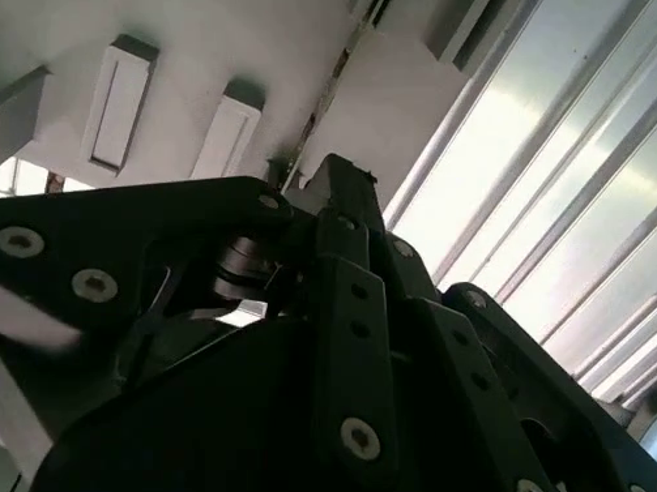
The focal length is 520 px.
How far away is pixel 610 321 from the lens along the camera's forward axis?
1.001ft

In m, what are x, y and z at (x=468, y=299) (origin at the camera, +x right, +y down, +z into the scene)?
(0.033, 0.012, 0.124)

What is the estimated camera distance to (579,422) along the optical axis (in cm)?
9.8

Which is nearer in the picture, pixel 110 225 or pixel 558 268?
pixel 110 225

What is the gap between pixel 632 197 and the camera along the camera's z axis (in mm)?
257

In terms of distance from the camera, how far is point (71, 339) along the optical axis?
6.7 cm

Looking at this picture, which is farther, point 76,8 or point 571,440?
point 76,8

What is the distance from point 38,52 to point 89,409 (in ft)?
0.621

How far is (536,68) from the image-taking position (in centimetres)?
21.9

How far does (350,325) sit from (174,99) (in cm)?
16.4

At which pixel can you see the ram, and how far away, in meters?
(316, 116), 0.220 meters

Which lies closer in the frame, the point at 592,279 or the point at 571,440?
the point at 571,440

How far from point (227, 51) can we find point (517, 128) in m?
0.133

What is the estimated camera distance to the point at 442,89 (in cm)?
21.6

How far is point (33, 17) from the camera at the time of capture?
0.195 m

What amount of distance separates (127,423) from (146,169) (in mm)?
191

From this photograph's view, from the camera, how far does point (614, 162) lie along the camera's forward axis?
0.804ft

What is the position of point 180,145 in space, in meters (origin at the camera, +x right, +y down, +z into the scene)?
(-0.066, -0.045, 0.227)
